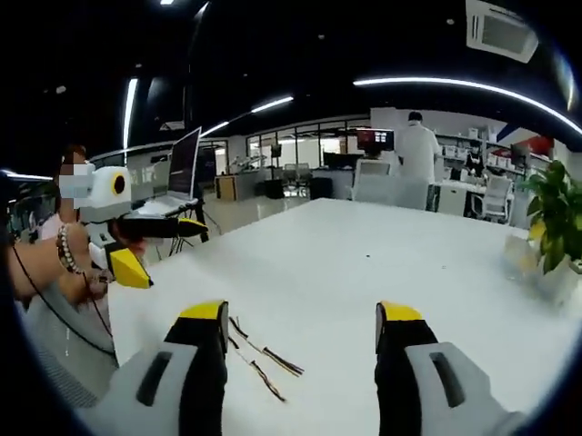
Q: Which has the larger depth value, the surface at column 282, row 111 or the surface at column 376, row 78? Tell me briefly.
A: The surface at column 282, row 111.
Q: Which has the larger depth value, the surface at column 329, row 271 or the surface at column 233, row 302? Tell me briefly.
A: The surface at column 329, row 271.
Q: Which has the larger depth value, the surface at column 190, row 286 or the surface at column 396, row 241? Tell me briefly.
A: The surface at column 396, row 241.
